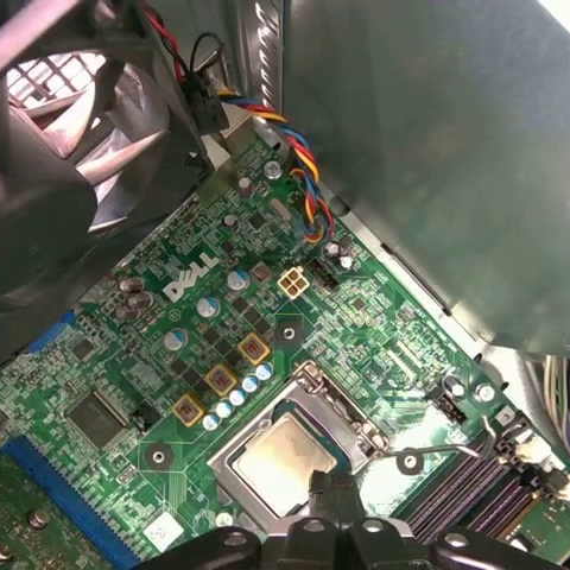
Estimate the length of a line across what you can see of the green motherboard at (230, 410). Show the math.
Physical span ≈ 16.1 cm
Opposite edges: (101, 519), (392, 275)
Span in pixels = √((392 - 101)² + (519 - 275)²) = 380 px
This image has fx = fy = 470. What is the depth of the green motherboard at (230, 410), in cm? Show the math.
Distance from the camera = focal length · physical span / span in pixels = 470 · 16.1 / 380 = 19.9 cm
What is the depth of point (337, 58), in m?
0.12
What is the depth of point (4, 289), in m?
0.11
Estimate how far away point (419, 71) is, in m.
0.10
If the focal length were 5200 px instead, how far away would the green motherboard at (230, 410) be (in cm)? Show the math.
Distance from the camera = focal length · physical span / span in pixels = 5200 · 16.1 / 380 = 220.3 cm
